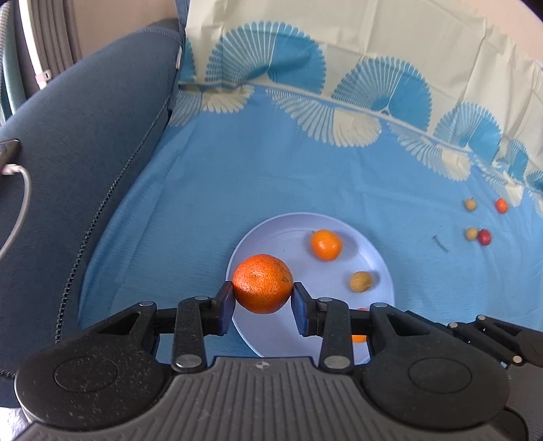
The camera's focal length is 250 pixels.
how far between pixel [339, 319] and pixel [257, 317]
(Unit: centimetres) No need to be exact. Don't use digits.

eighteen centimetres

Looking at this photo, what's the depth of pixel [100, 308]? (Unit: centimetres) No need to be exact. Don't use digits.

twenty-three centimetres

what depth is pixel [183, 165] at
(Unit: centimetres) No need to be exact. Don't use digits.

thirty-five centimetres

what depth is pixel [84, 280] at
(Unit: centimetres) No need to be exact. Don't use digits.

twenty-three centimetres

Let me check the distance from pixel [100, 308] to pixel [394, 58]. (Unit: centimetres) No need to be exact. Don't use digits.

sixty-eight centimetres

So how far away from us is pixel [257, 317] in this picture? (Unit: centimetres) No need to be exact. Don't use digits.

twenty-five centimetres

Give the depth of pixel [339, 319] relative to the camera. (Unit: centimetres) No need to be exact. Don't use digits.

eight centimetres

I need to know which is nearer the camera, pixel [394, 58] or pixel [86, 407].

pixel [86, 407]

